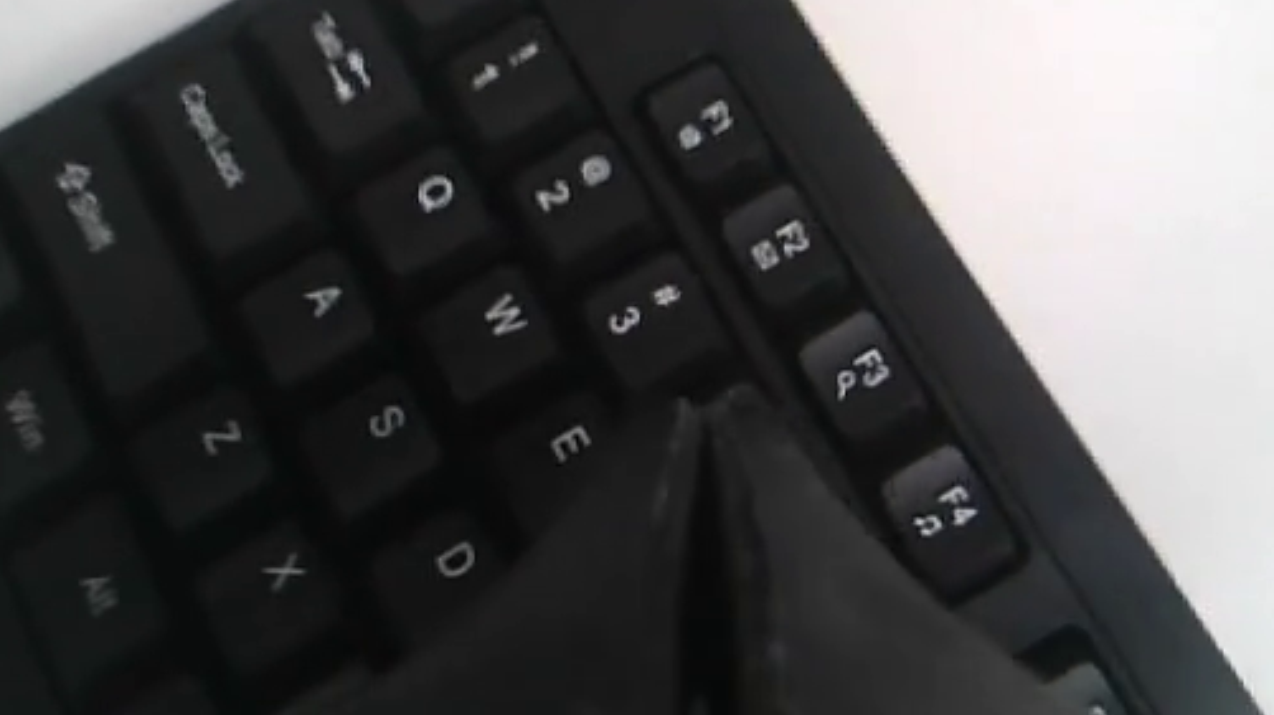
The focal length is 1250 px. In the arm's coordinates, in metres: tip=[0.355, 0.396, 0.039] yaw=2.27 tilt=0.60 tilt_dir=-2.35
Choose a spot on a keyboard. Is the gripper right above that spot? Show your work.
Keyboard: pixel (262, 341)
Where the gripper would land: (712, 541)
Offset right in the picture ≈ -0.057 m
Offset up in the picture ≈ 0.024 m
Picture right, in the arm's axes = (cos(yaw), sin(yaw)) = (cos(2.27), sin(2.27)) = (-0.644, 0.765)
Picture up, in the arm's axes = (-sin(yaw), cos(yaw)) = (-0.765, -0.644)
Move = offset right × picture right + offset up × picture up = -0.057 × (-0.644, 0.765) + 0.024 × (-0.765, -0.644) = (0.018, -0.059) m
Target = tip + move = (0.355, 0.396) + (0.018, -0.059) = (0.373, 0.337) m
Length of the move = √(0.018² + (-0.059)²) = 0.062 m
Lined up (within 0.02 m)? 0.062 ≥ 0.02, so no
